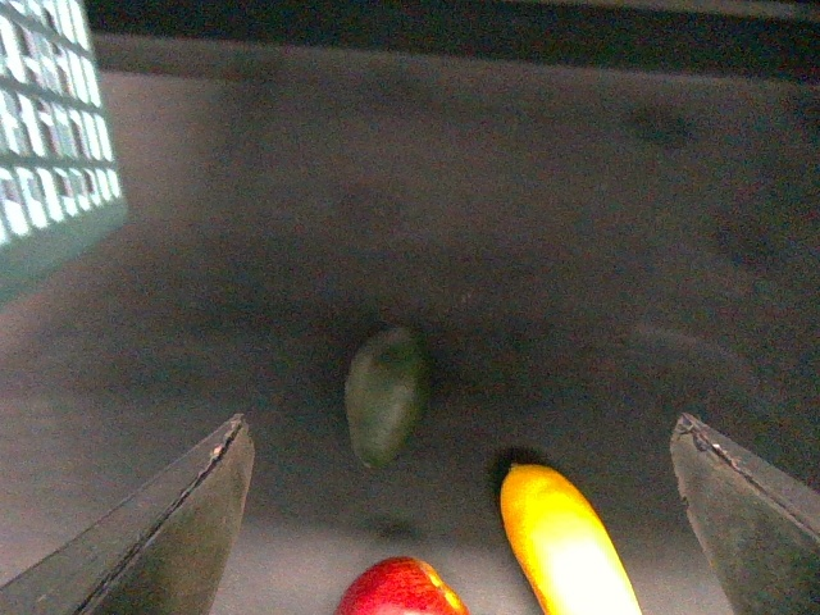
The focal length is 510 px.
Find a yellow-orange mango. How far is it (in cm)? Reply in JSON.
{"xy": [564, 538], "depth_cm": 27.4}
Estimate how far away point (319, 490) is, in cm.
33.4
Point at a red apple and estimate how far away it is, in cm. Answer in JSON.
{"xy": [400, 587], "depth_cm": 27.2}
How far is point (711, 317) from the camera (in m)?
0.412
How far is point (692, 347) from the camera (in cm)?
40.0
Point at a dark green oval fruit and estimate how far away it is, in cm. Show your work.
Pixel: (385, 391)
Opposite edges: (344, 396), (427, 396)
Span in the image = 427 - 344 = 83 px
Real span ≈ 5.6 cm
Distance from the camera = focal length * real span / span in the image = 510 * 5.6 / 83 = 34.4 cm
